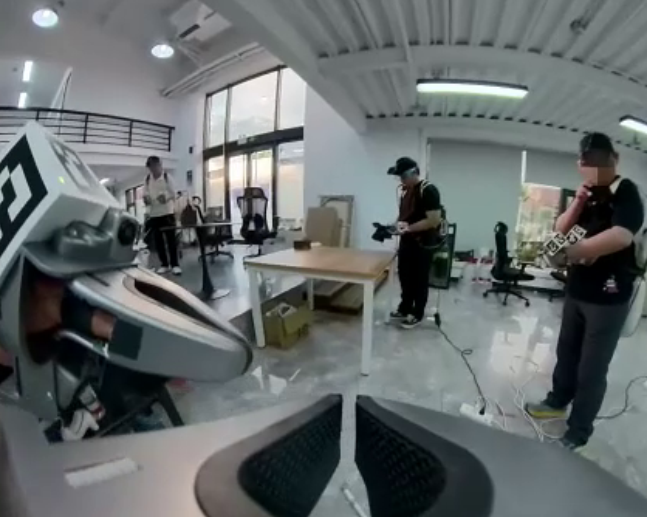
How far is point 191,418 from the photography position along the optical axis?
44.49 inches

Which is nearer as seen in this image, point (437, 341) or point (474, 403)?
point (474, 403)

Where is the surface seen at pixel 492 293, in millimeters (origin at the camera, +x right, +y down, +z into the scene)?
(2777, 534, 3208)

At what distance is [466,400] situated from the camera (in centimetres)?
116.8

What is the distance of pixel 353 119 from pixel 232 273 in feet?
10.049

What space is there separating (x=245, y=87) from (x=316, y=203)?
3.793 meters

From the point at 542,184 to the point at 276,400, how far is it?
16.835 ft

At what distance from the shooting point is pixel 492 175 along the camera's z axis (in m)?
3.487

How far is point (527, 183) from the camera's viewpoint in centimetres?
323.0

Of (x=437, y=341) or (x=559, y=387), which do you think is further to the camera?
(x=437, y=341)

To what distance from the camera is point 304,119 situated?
4.555 meters

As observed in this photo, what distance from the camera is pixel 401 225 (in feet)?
6.851

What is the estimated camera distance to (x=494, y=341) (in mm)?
1827

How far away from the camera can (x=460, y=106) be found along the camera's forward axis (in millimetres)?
3006

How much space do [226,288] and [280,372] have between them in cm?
131.0

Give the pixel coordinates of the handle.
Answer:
(352, 503)

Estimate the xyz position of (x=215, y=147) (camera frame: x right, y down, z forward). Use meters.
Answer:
(-2.927, -2.991, 5.914)

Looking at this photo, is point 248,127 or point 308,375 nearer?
point 308,375
